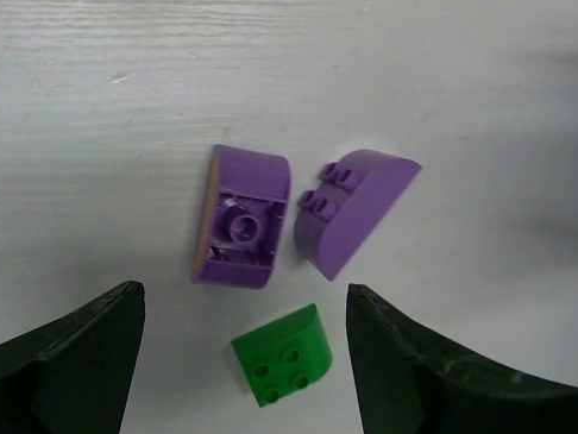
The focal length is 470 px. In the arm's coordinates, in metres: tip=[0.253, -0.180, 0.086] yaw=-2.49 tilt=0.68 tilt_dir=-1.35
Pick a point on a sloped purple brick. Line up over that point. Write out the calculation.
Sloped purple brick: at (355, 206)
Spot straight below the gripper: (207, 246)
Offset right in the image: about 0.061 m
Offset up in the image: about 0.017 m
Image right, in the arm's axes = (cos(yaw), sin(yaw)) = (cos(-2.49), sin(-2.49)) = (-0.795, -0.606)
Image up, in the arm's axes = (-sin(yaw), cos(yaw)) = (0.606, -0.795)
Move = offset right * image right + offset up * image up = 0.061 * (-0.795, -0.606) + 0.017 * (0.606, -0.795) = (-0.038, -0.050) m
Target = tip + move = (0.253, -0.180) + (-0.038, -0.050) = (0.215, -0.230) m
Length of the move = sqrt((-0.038)^2 + (-0.050)^2) = 0.063 m
Lined up before the move (within 0.02 m)? 0.063 >= 0.02, so no
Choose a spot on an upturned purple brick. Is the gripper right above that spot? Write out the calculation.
Upturned purple brick: at (242, 217)
Spot straight below the gripper: (207, 246)
Offset right in the image: about 0.015 m
Offset up in the image: about 0.013 m
Image right, in the arm's axes = (cos(yaw), sin(yaw)) = (cos(-2.49), sin(-2.49)) = (-0.795, -0.606)
Image up, in the arm's axes = (-sin(yaw), cos(yaw)) = (0.606, -0.795)
Move = offset right * image right + offset up * image up = 0.015 * (-0.795, -0.606) + 0.013 * (0.606, -0.795) = (-0.004, -0.019) m
Target = tip + move = (0.253, -0.180) + (-0.004, -0.019) = (0.249, -0.199) m
Length of the move = sqrt((-0.004)^2 + (-0.019)^2) = 0.019 m
Lined up (within 0.02 m)? 0.019 < 0.02, so yes
